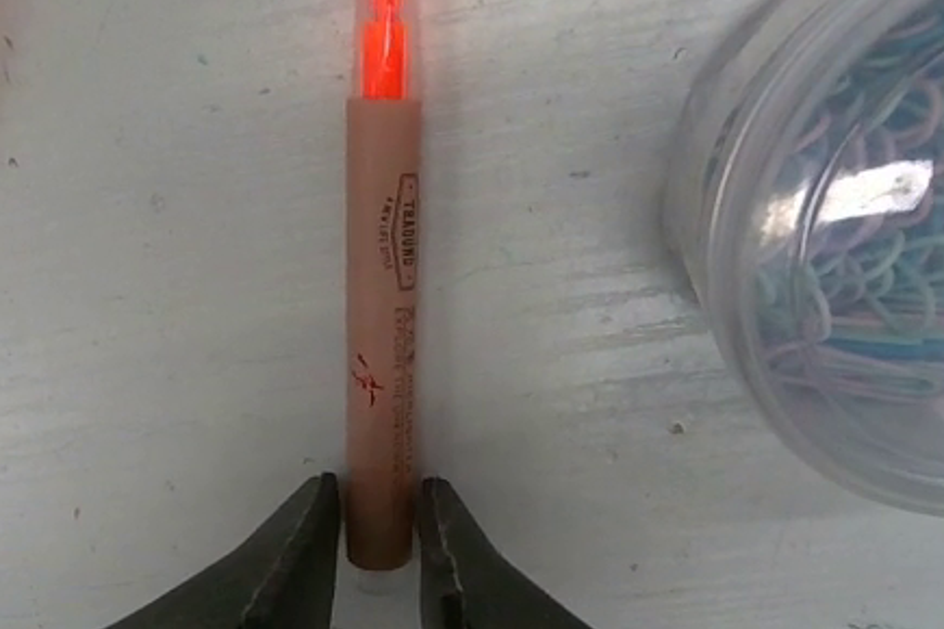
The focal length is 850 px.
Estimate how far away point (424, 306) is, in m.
0.138
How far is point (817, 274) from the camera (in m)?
0.088
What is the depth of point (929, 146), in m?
0.081
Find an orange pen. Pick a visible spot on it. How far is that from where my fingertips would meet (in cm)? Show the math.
Where the fingertips would meet: pixel (376, 502), depth ≈ 14.9 cm
Orange pen: pixel (380, 165), depth ≈ 12.4 cm
Forward = object depth - fingertip depth = 12.4 - 14.9 = -2.5 cm
Right of the fingertips ≈ 0.2 cm
Down from the fingertips ≈ -5.2 cm
Distance = √(forward² + right² + down²) = √((-2.5)² + 0.2² + (-5.2)²) = 5.8 cm
